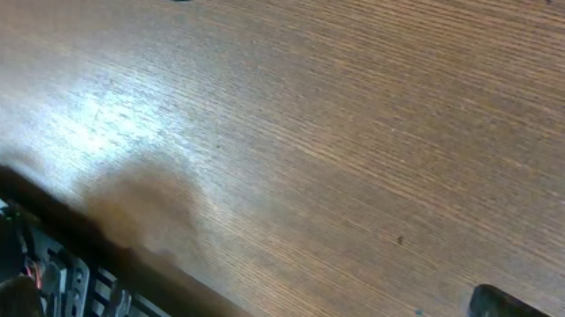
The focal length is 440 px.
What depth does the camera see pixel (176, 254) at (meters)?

About 0.341 meters from the camera.

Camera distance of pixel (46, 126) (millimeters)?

Its depth is about 391 millimeters.

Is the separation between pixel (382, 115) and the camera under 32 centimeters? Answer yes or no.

Yes

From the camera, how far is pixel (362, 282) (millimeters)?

274 millimeters or so.

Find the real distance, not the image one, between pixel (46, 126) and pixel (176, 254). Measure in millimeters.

Approximately 177 millimeters.

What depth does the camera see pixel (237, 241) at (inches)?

Roughly 12.3 inches.

